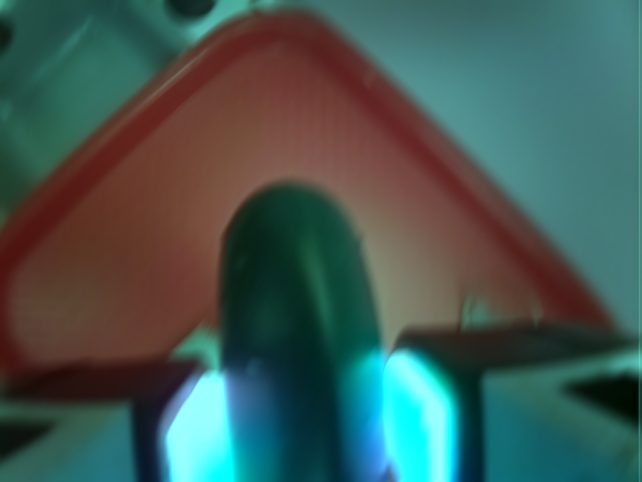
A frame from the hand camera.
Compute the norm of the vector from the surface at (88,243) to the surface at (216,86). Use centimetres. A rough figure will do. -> The 3D distance between the surface at (88,243) and the surface at (216,86) comes to 13 cm.
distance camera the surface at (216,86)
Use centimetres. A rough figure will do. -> The z-distance from the camera to the surface at (216,86) is 22 cm.
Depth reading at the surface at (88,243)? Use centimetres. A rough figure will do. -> The surface at (88,243) has a depth from the camera of 21 cm.
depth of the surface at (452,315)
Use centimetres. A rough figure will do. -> The depth of the surface at (452,315) is 23 cm.
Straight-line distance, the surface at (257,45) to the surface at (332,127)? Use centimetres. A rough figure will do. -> distance from the surface at (257,45) to the surface at (332,127) is roughly 8 cm
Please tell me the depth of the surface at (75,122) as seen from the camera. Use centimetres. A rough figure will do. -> The z-distance from the camera to the surface at (75,122) is 23 cm.
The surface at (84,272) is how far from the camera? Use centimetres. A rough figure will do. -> In this image, the depth of the surface at (84,272) is roughly 21 cm.
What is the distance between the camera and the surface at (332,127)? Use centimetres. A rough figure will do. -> The surface at (332,127) appears at a camera distance of 23 cm.
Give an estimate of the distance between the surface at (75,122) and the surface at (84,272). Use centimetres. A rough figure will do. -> In the real scene, the surface at (75,122) and the surface at (84,272) are separated by 11 cm, point to point.
